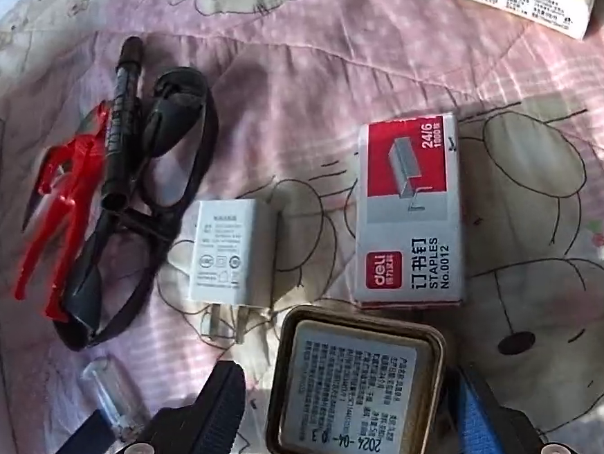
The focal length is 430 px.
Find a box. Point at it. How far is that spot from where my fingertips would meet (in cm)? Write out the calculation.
Where the fingertips would meet: pixel (345, 377), depth ≈ 12.9 cm
Box: pixel (410, 211), depth ≈ 14.7 cm
Forward = object depth - fingertip depth = 14.7 - 12.9 = 1.8 cm
Right of the fingertips ≈ 2.3 cm
Down from the fingertips ≈ -5.3 cm
Straight-line distance = √(forward² + right² + down²) = √(1.8² + 2.3² + (-5.3)²) = 6.1 cm
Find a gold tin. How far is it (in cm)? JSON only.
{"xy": [356, 386], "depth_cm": 11.2}
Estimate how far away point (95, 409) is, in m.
0.19
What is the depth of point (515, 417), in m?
0.09
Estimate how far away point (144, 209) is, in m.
0.20
